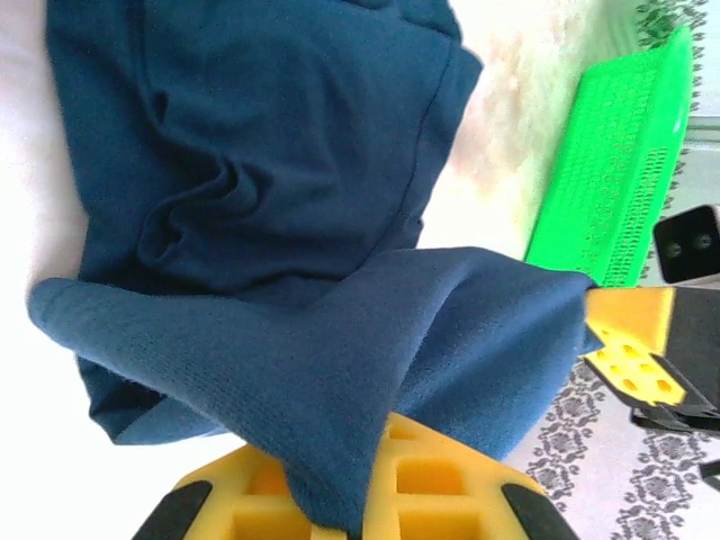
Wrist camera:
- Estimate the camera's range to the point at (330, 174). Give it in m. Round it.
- 0.26 meters
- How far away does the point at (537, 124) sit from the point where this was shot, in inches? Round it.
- 19 inches
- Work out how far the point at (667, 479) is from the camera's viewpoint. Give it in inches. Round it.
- 24 inches
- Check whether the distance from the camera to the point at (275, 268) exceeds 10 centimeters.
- yes
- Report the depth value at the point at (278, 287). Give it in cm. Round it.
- 24 centimeters
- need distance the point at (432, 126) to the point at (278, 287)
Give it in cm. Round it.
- 17 centimeters
